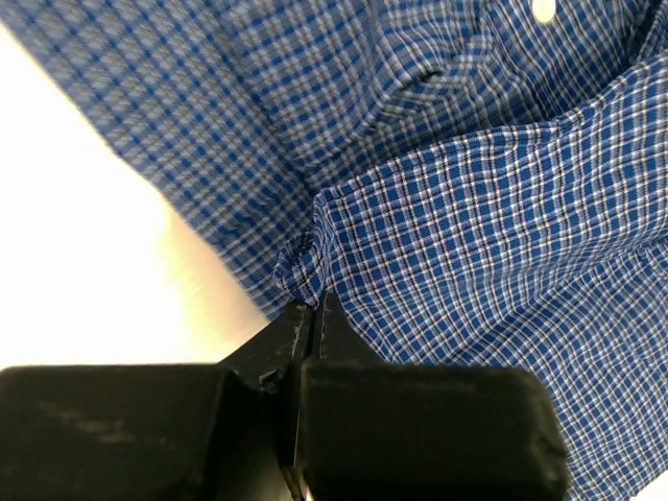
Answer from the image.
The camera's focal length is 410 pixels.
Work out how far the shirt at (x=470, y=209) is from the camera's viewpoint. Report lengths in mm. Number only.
152
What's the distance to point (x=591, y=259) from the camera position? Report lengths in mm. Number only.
185
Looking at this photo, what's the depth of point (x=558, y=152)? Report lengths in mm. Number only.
152
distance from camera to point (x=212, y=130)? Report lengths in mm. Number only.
154
